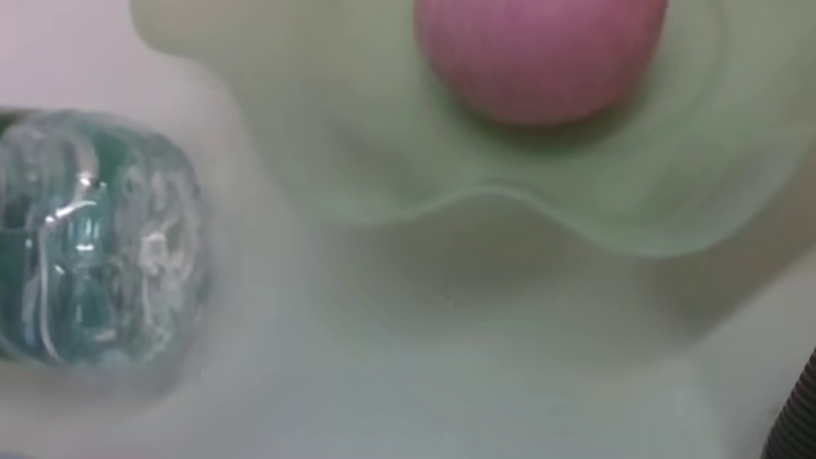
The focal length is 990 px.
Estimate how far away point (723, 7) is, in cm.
29.6
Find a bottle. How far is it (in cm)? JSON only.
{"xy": [103, 218], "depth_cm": 21.6}
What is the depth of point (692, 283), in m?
0.261
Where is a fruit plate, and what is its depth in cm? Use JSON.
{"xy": [785, 49], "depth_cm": 28.7}
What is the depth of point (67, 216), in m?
0.214
